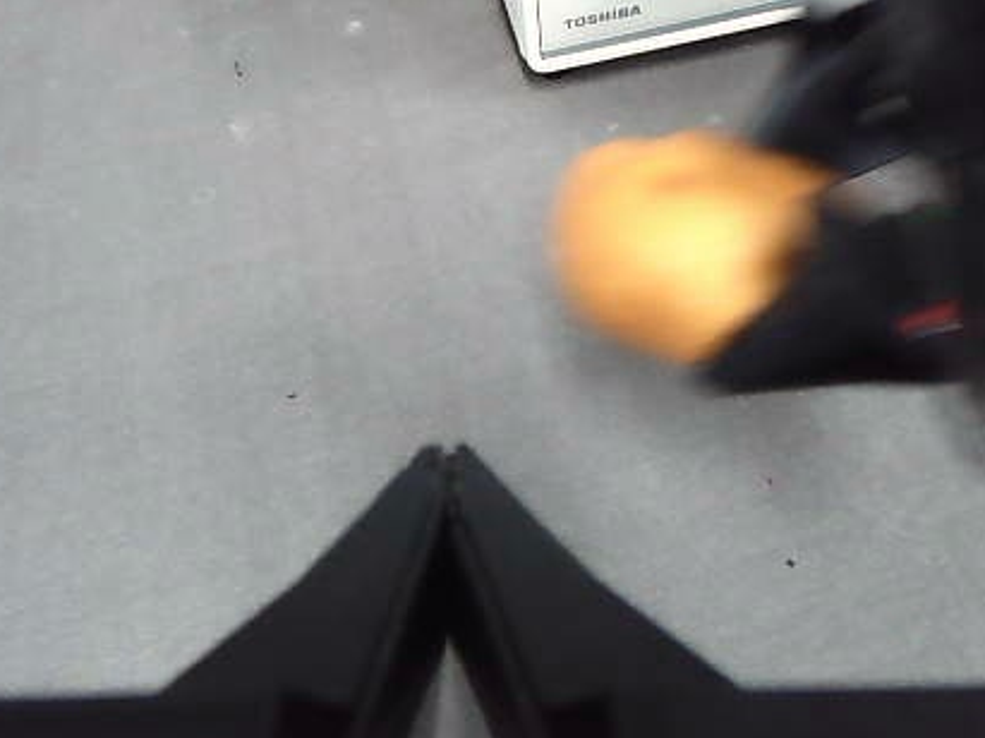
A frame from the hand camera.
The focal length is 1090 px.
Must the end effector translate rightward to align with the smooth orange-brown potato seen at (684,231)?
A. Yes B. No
A. Yes
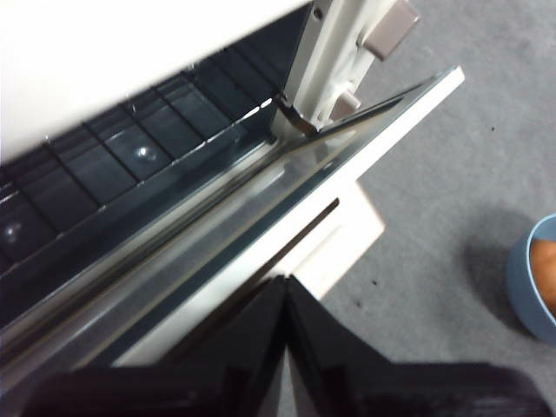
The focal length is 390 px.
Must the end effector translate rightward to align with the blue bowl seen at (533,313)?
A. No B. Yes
B. Yes
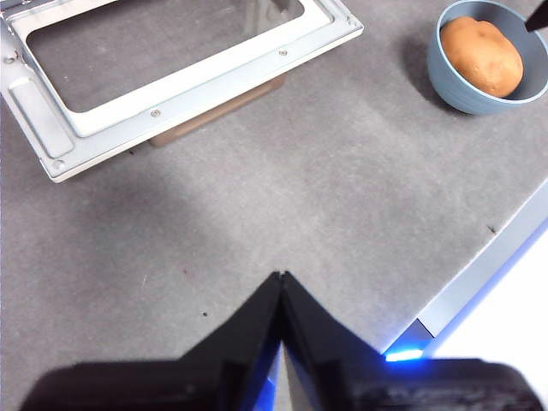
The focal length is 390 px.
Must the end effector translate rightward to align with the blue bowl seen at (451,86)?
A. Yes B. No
A. Yes
